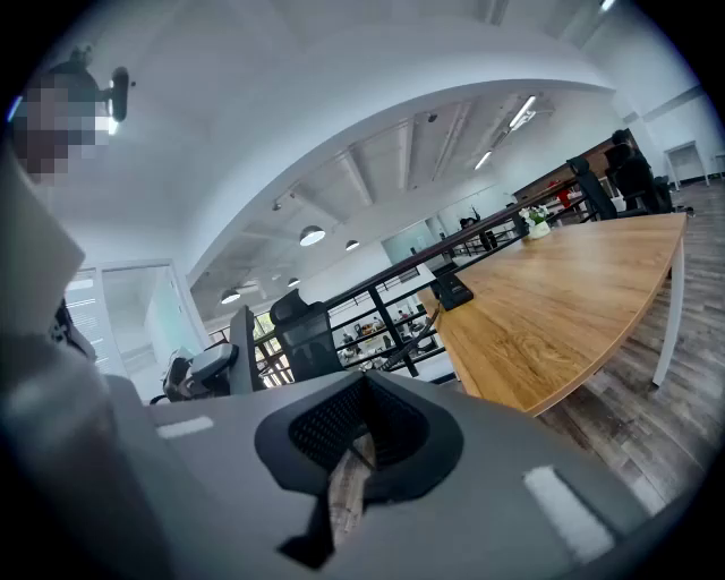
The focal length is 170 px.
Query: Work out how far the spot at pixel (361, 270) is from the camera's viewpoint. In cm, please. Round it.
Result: 607 centimeters or so.
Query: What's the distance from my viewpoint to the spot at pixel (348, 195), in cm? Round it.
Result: It's about 481 centimeters away.
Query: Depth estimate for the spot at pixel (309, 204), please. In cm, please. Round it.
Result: 409 centimeters.
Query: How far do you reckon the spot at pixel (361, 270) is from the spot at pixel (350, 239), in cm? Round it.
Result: About 117 centimeters.
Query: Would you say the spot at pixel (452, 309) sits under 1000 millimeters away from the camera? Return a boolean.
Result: True
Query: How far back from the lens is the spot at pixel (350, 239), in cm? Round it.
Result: Roughly 601 centimeters from the viewpoint.
